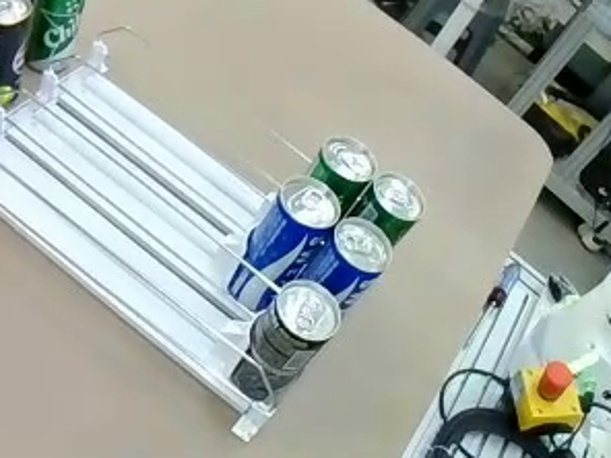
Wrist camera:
lens-to-spot at (525, 40) distance (m): 3.218
the red stop button @ (548, 386) distance to camera (m): 0.874
closest to lens, the spot at (508, 403) or the spot at (566, 250): spot at (508, 403)
the spot at (168, 126) distance from lens (m): 0.779
the spot at (500, 283)–the spot at (583, 176) distance (m): 1.701
